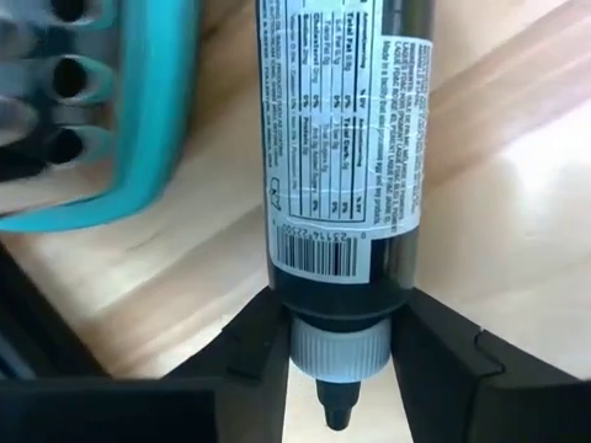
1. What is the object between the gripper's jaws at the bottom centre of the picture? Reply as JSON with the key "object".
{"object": "white ribbed cap with a black tip"}
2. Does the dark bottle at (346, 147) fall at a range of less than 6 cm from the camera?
No
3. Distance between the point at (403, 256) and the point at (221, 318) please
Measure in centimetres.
7.1 cm
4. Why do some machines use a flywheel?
A flywheel stores rotational energy and helps keep the machine's speed steady.
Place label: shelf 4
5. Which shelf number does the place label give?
Shelf 4
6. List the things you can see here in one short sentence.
There is a dark labelled bottle, black gripper jaws, a teal item with round dark openings and a wooden surface.
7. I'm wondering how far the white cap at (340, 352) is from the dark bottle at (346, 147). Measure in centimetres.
4.4 cm
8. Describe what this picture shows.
A black gripper is around the capped end of a dark bottle with a printed label, above a light wooden surface with a teal item nearby.
